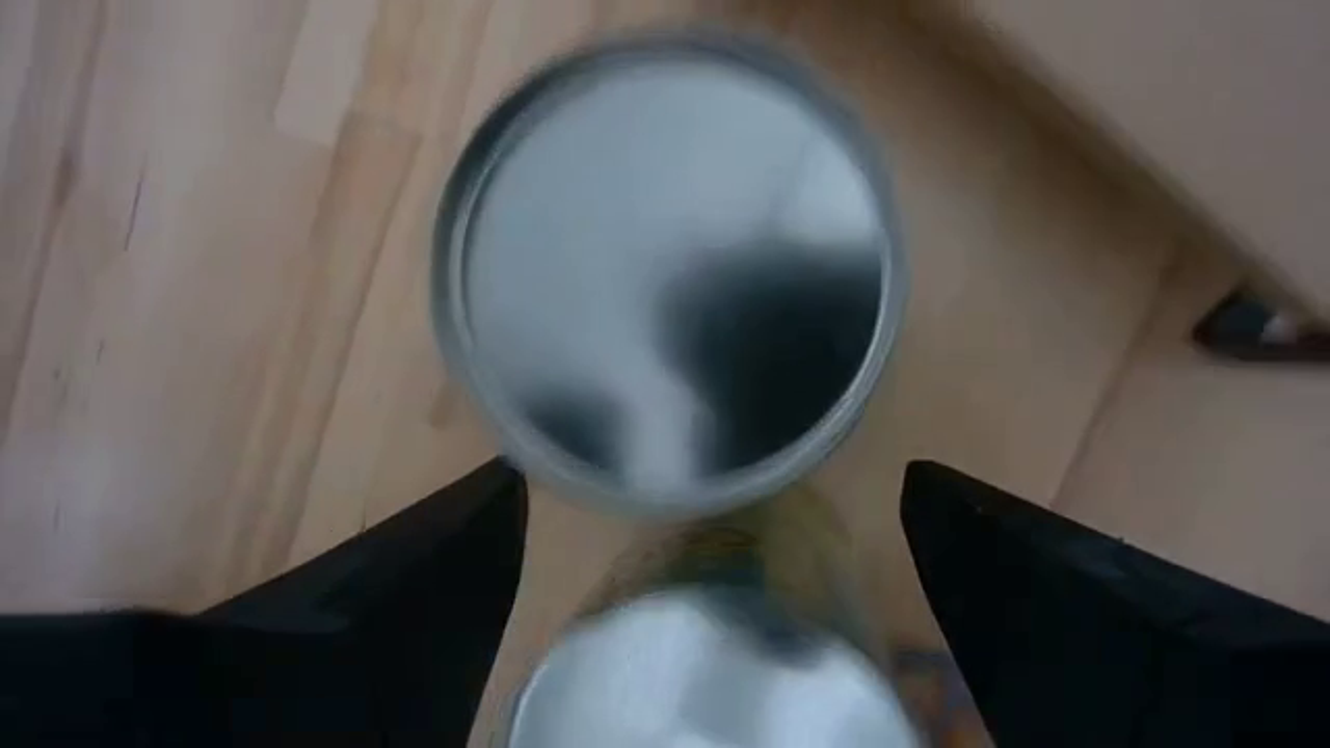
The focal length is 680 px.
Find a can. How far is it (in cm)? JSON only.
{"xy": [666, 273], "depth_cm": 9.3}
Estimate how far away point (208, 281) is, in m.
0.206
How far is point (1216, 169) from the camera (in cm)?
13.2
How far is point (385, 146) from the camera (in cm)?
19.7
